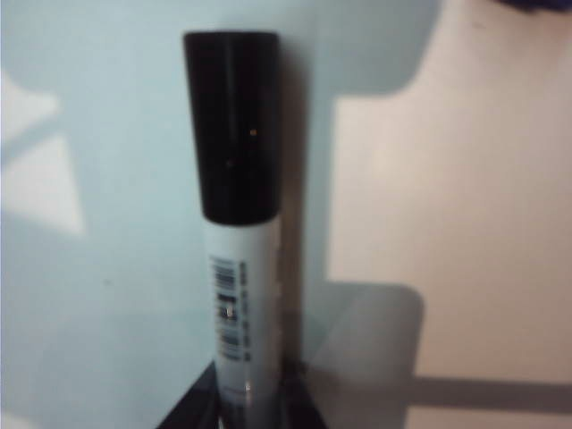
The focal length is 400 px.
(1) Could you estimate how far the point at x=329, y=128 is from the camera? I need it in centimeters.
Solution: 7.5
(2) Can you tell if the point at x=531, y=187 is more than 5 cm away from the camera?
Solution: Yep
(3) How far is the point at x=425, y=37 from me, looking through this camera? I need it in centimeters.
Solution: 6.8
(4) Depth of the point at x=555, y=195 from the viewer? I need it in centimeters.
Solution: 7.7
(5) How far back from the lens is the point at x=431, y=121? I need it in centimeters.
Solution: 7.3
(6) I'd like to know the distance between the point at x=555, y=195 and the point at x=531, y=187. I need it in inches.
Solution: 0.2
